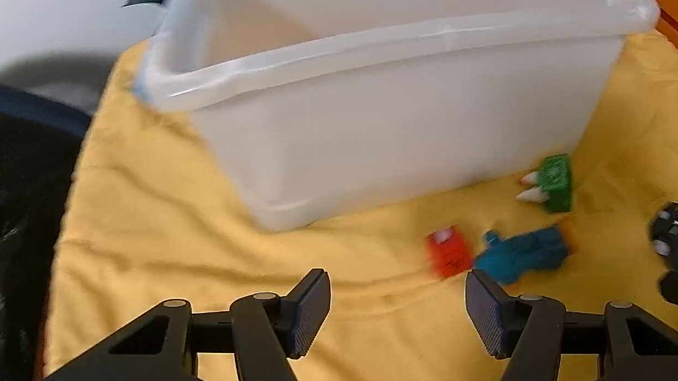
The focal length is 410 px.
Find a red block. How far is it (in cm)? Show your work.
Position in the image: (448, 250)
Edges: (442, 229), (457, 274)
Span in the image = √((457 - 442)² + (274 - 229)²) = 47 px
Actual span ≈ 2.8 cm
Depth = focal length × actual span / span in the image = 410 × 2.8 / 47 = 24.4 cm
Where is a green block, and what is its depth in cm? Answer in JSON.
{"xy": [554, 183], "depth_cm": 25.3}
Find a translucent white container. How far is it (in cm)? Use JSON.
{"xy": [398, 38], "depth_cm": 15.5}
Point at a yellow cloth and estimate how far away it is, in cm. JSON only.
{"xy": [178, 235], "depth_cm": 25.7}
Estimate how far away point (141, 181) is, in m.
0.282
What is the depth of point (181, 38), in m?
0.187
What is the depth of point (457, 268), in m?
0.231
